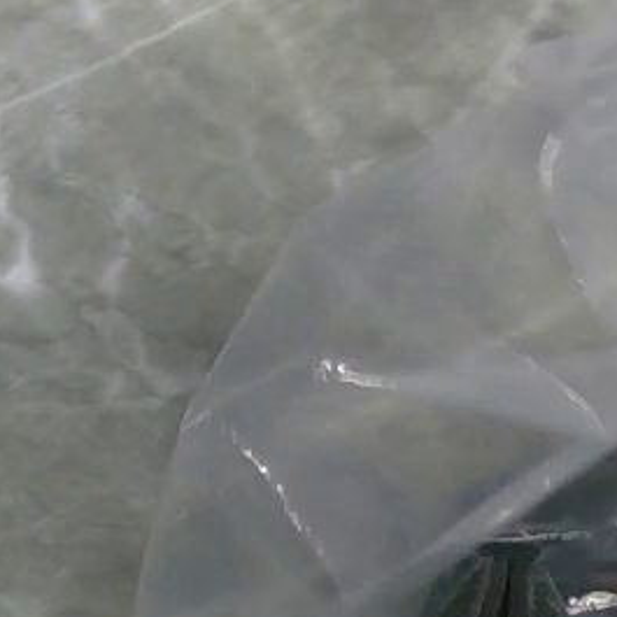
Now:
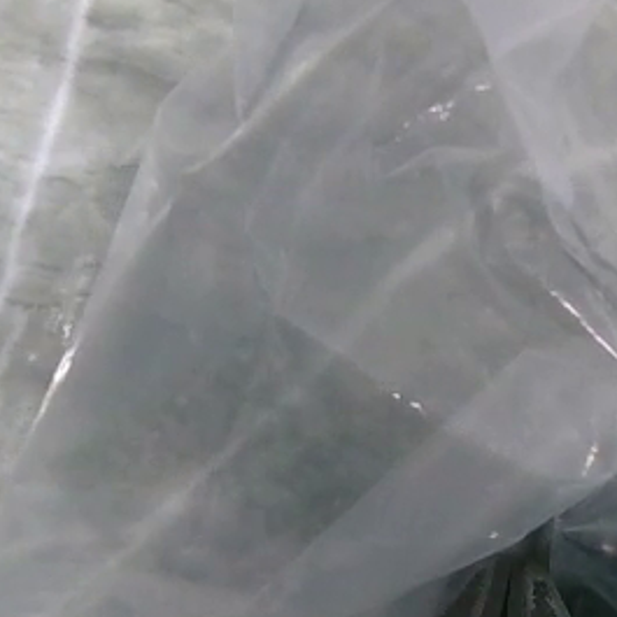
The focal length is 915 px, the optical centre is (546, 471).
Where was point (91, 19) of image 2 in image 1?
[550, 4]
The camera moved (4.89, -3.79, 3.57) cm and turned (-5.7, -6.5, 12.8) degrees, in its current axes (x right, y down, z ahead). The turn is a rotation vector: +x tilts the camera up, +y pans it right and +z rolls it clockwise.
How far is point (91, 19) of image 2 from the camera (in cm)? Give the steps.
Match in image 1: (550, 4)
Lens distortion: too large to triangulate
Estimated depth ~ 10.0 cm
